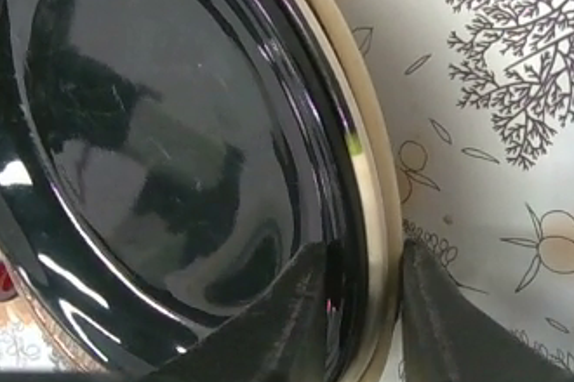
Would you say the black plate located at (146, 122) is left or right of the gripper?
left
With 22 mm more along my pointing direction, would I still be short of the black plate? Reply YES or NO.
YES
